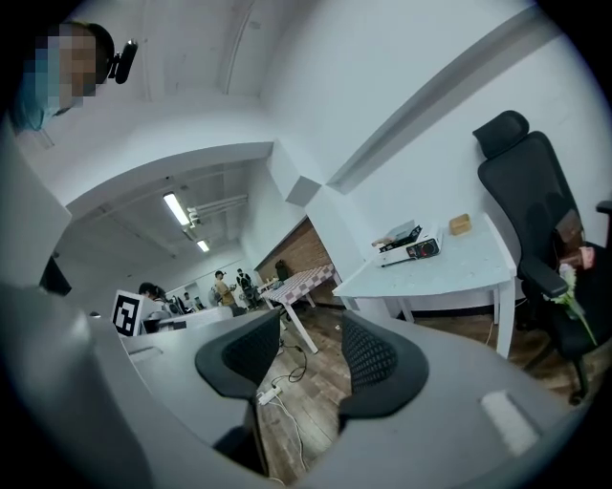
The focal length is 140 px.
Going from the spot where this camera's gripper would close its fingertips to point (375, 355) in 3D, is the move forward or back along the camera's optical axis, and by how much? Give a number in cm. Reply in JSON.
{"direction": "back", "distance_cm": 4.1}

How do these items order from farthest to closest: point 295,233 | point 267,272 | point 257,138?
1. point 267,272
2. point 295,233
3. point 257,138

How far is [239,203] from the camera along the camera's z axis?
10.686 feet

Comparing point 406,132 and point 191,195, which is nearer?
point 406,132

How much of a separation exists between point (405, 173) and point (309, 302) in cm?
263.8

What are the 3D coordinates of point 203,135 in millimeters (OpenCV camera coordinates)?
(-916, -934, 933)

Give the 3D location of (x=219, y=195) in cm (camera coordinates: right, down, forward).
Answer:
(-212.2, -110.9, 308.6)

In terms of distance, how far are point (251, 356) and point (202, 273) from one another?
623.1 centimetres

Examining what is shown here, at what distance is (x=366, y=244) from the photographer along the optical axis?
1.185 m

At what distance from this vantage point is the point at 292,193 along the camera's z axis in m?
1.336

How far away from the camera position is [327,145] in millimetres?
1012

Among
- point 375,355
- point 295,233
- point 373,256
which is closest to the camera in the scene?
point 375,355

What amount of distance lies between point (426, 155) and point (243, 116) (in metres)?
1.711

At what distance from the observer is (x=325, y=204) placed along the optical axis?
4.089 ft

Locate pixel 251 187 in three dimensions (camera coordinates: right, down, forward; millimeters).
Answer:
(-1149, -1111, 2782)

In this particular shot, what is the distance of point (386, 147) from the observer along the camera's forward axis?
2.678 feet

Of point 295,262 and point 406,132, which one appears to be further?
point 295,262

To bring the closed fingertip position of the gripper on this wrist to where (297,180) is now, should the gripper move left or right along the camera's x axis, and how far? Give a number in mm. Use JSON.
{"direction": "left", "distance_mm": 75}

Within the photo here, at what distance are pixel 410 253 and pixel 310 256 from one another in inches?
66.04

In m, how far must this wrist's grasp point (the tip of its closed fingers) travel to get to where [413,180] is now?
1.066

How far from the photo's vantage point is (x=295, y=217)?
1867 mm

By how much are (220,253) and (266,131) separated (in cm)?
527.2

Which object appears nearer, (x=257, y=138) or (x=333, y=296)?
(x=257, y=138)

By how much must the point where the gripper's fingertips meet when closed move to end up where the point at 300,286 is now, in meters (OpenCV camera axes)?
(-0.065, 0.420, 1.375)

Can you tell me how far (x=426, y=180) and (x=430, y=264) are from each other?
1.942ft

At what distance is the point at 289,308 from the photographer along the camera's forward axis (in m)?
1.393

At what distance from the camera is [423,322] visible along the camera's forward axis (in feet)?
3.111
